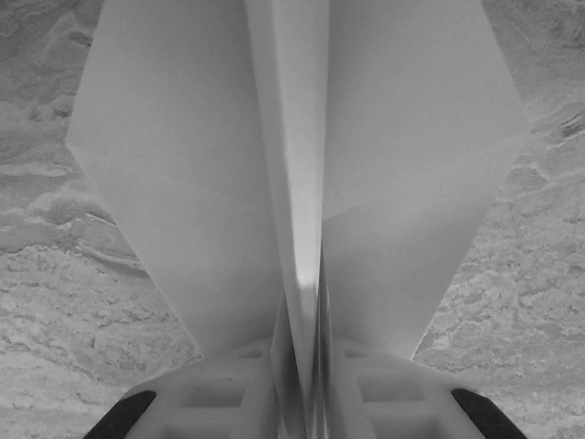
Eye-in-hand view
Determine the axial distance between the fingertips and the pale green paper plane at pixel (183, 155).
1.0 centimetres
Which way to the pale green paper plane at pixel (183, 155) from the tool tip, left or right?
left
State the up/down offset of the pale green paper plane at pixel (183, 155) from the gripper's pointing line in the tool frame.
5.0 centimetres up
